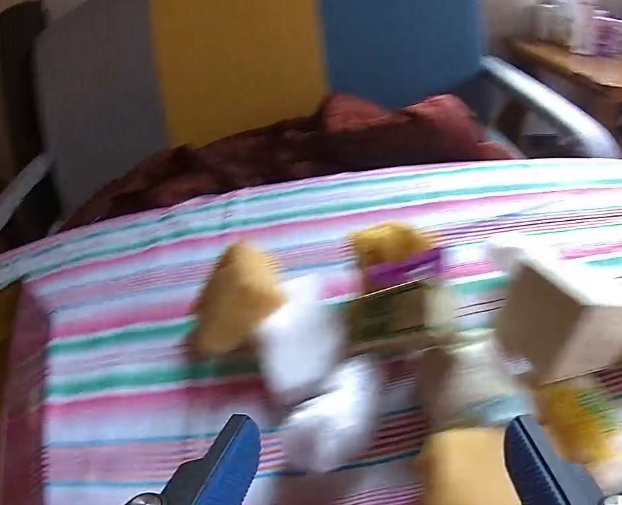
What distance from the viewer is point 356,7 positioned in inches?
32.13

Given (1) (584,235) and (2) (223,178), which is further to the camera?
(2) (223,178)

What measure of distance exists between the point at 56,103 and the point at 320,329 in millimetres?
1030

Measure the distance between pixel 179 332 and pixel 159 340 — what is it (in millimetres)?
18

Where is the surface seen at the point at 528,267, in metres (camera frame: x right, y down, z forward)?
(0.114, 0.006, 0.200)

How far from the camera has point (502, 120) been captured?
47.41 inches

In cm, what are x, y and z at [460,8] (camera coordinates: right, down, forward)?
(31.3, -58.0, 80.9)

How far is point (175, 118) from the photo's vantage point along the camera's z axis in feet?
3.036

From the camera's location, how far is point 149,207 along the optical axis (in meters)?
0.657

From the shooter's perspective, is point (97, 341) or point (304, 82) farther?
point (304, 82)

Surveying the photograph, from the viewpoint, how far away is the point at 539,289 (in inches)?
7.59

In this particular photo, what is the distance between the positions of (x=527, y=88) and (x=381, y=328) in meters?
0.739

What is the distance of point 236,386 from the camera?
269 mm

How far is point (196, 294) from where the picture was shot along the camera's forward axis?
35.1 centimetres

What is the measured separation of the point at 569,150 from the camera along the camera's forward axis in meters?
0.578

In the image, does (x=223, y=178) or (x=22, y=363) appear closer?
(x=22, y=363)

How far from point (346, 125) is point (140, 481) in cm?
58.3

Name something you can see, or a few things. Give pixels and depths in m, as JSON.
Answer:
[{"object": "yellow sponge", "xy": [465, 499], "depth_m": 0.148}, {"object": "cardboard box", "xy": [567, 322], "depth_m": 0.176}]
